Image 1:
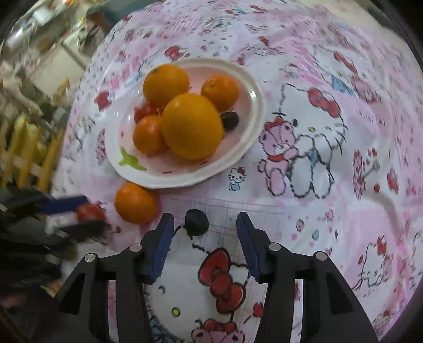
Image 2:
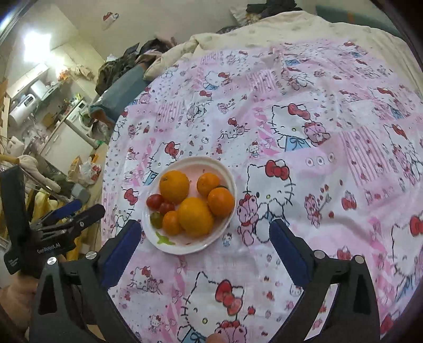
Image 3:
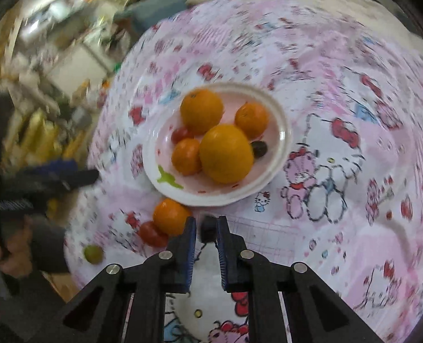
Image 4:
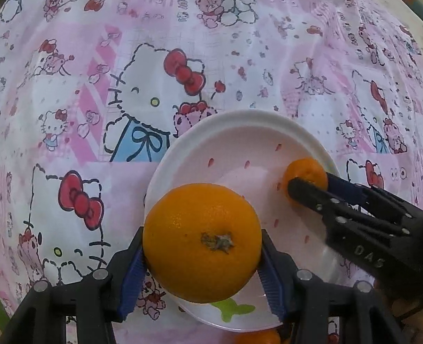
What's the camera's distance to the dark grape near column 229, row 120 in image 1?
About 16 centimeters.
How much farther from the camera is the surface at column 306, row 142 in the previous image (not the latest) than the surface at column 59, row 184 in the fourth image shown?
5 centimeters.
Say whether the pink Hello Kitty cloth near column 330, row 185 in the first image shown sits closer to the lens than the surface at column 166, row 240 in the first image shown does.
Nope.
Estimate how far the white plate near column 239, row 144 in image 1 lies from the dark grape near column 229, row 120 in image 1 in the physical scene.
About 3 centimeters.
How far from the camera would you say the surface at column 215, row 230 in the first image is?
About 14 centimeters.
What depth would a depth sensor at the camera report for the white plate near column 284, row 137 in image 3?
About 19 centimeters.
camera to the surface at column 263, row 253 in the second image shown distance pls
About 20 centimeters.
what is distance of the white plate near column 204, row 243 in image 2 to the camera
About 24 centimeters.
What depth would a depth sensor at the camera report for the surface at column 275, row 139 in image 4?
About 21 centimeters.
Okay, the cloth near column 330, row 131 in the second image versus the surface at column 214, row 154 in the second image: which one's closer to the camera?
The cloth near column 330, row 131 in the second image.
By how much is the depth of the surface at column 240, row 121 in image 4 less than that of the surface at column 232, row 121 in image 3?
5 centimeters.
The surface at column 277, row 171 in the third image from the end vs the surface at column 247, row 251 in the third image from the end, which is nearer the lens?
The surface at column 247, row 251 in the third image from the end.
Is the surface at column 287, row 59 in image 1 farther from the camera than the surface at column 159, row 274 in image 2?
Nope.
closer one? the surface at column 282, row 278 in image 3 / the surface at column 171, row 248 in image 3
The surface at column 282, row 278 in image 3.
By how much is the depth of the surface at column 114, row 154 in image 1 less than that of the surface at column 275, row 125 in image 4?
3 centimeters.
